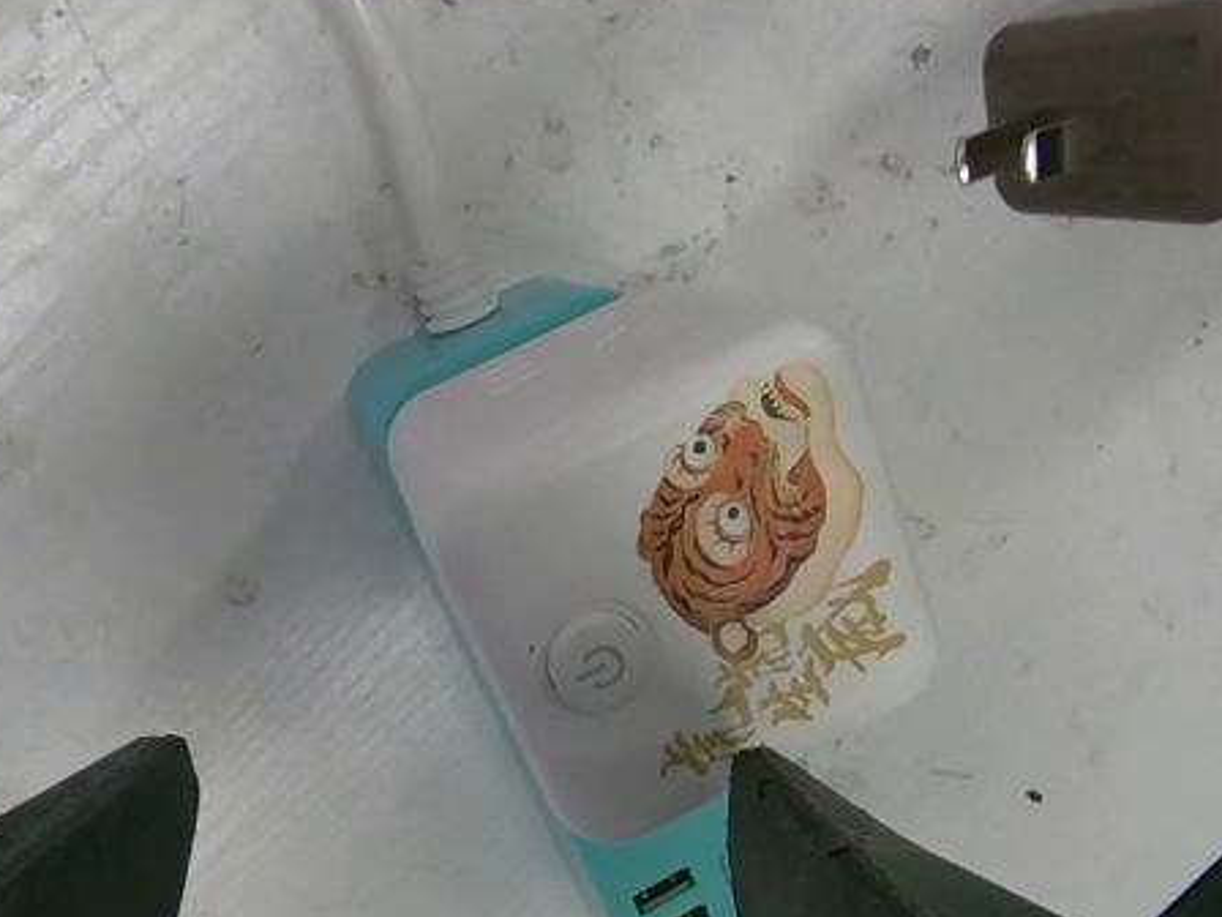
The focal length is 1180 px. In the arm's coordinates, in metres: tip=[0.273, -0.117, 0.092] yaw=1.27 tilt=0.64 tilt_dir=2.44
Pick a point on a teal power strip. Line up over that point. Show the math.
Teal power strip: at (653, 880)
Going straight down, the gripper lands at: (351, 595)
Error right in the picture: about 0.053 m
Error up in the picture: about -0.054 m
Picture right, in the arm's axes = (cos(yaw), sin(yaw)) = (cos(1.27), sin(1.27)) = (0.296, 0.955)
Picture up, in the arm's axes = (-sin(yaw), cos(yaw)) = (-0.955, 0.296)
Move = error right * picture right + error up * picture up = 0.053 * (0.296, 0.955) + (-0.054) * (-0.955, 0.296) = (0.067, 0.035) m
Target = tip + move = (0.273, -0.117) + (0.067, 0.035) = (0.340, -0.082) m
Length of the move = sqrt(0.067^2 + 0.035^2) = 0.076 m
Lined up already (within 0.02 m)? 0.076 >= 0.02, so no
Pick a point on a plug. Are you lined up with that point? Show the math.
Plug: at (1190, 88)
Going straight down, the gripper lands at: (351, 595)
Error right in the picture: about 0.088 m
Error up in the picture: about 0.082 m
Picture right, in the arm's axes = (cos(yaw), sin(yaw)) = (cos(1.27), sin(1.27)) = (0.296, 0.955)
Picture up, in the arm's axes = (-sin(yaw), cos(yaw)) = (-0.955, 0.296)
Move = error right * picture right + error up * picture up = 0.088 * (0.296, 0.955) + 0.082 * (-0.955, 0.296) = (-0.052, 0.108) m
Target = tip + move = (0.273, -0.117) + (-0.052, 0.108) = (0.221, -0.009) m
Length of the move = sqrt((-0.052)^2 + 0.108^2) = 0.120 m
Lined up (within 0.02 m)? 0.120 >= 0.02, so no
